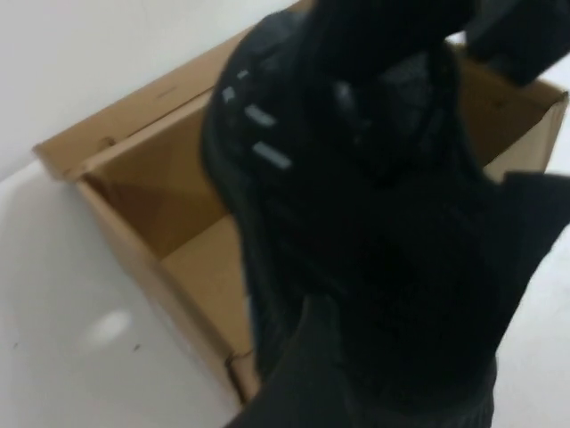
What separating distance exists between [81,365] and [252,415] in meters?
0.438

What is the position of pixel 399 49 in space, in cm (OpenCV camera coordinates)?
(3.9, -5.9, 18.1)

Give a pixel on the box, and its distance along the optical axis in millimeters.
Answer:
(170,195), 488 millimeters

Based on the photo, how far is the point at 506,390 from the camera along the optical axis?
387 mm

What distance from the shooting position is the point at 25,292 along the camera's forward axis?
1.716 ft

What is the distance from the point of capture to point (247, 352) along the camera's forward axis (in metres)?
0.301

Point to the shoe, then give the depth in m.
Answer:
(356,206), 0.199 m

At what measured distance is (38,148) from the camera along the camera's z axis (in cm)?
57.3

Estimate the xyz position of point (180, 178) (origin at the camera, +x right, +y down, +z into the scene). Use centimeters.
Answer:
(-9.1, -4.2, 48.5)

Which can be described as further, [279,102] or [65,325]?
[65,325]

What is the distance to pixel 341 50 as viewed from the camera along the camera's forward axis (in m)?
0.188

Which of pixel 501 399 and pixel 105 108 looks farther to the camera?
pixel 105 108

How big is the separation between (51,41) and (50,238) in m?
0.214

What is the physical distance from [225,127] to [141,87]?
19.78 inches

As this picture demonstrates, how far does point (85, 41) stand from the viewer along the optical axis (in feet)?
2.014

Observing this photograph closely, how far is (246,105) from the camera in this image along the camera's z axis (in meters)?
0.217

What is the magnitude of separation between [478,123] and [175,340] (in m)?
0.326

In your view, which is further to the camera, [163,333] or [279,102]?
[163,333]

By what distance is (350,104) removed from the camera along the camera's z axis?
0.663ft
